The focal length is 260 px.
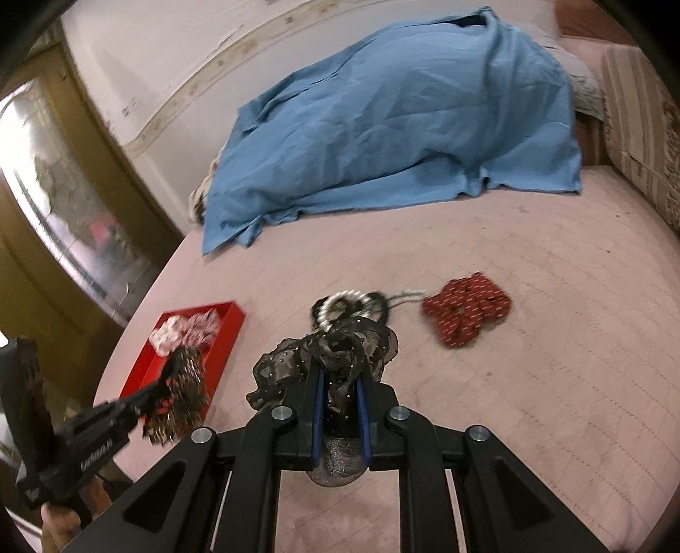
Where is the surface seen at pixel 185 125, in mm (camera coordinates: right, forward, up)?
(-641, 805, 718)

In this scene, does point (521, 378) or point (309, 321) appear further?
point (309, 321)

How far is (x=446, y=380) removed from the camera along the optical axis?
0.758ft

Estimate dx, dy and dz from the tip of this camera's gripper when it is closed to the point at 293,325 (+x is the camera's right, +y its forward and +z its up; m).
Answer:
(-0.061, 0.235, -0.009)

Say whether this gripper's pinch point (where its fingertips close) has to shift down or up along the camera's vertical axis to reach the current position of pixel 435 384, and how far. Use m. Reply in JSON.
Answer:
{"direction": "down", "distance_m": 0.054}

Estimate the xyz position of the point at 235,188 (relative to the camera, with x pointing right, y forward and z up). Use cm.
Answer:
(-26.7, 61.9, 27.9)

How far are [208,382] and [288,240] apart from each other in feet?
1.095

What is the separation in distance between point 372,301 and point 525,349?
0.193 metres

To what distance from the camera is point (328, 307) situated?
1.109ft

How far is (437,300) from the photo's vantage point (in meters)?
0.270

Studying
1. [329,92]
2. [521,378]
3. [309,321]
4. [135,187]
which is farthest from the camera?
[135,187]

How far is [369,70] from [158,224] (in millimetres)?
1194

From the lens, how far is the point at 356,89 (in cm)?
41.5

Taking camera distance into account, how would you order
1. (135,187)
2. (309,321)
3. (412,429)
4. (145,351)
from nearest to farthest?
(412,429) → (309,321) → (145,351) → (135,187)

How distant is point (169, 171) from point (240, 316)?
111.2 cm

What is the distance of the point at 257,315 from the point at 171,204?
1.133 m

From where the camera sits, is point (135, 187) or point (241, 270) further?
point (135, 187)

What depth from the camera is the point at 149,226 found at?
1033 millimetres

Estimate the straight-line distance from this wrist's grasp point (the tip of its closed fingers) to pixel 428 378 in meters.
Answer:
0.153

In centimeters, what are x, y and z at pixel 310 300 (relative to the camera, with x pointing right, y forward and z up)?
(-3.7, 38.6, -1.1)

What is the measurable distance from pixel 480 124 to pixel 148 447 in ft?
2.686

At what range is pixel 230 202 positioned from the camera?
639 mm

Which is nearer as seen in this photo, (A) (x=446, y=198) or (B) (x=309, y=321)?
(B) (x=309, y=321)

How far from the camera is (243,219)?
2.120 ft

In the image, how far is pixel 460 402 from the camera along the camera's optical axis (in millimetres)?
209

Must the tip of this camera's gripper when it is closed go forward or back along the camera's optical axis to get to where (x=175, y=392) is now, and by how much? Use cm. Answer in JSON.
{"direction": "forward", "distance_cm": 5.1}

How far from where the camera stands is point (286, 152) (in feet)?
1.774
